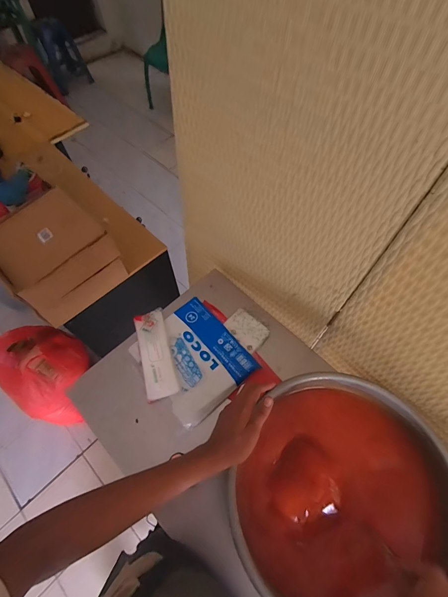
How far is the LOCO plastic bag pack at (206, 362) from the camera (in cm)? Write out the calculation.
Opposite edges: (164, 319), (231, 393)
Physical size ≈ 24.0 cm
Size in pixels = √((231 − 164)² + (393 − 319)²) = 100 px
Focal length ≈ 300 px
Distance = focal length × physical size / size in pixels = 300 × 24.0 / 100 = 72.0 cm
